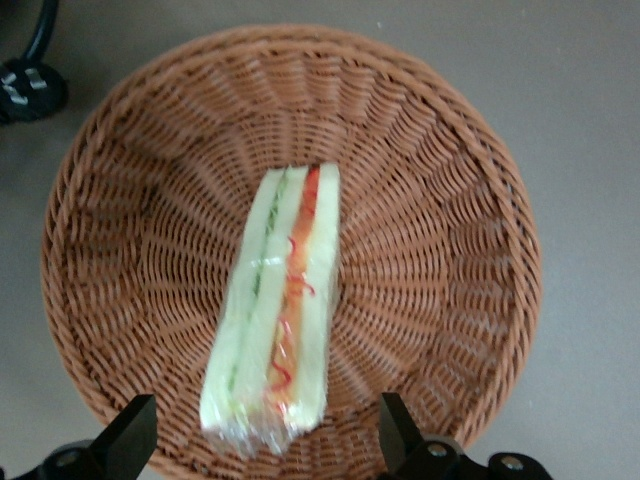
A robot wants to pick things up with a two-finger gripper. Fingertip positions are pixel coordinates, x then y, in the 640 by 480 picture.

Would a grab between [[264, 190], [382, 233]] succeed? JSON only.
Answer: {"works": false, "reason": "slips"}

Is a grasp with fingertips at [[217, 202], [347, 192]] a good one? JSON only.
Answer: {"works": false, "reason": "slips"}

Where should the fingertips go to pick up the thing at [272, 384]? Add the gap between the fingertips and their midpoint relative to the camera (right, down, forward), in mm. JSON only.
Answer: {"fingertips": [[192, 361], [354, 358]], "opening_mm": 77, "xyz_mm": [-24, 54, 181]}

